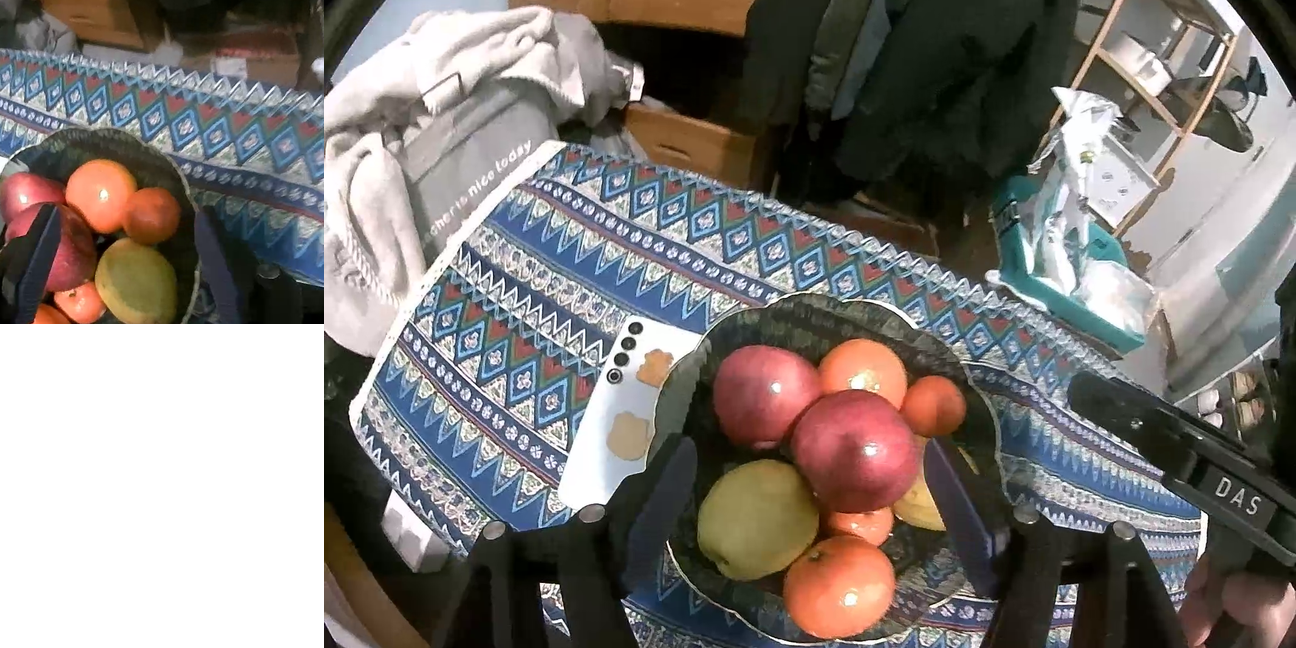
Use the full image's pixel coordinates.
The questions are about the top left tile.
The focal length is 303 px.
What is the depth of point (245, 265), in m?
0.078
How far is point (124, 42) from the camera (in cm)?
85.1
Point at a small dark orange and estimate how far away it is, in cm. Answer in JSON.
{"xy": [152, 214], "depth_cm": 22.6}
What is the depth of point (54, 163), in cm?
30.8
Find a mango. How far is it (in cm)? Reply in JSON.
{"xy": [137, 283], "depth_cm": 19.4}
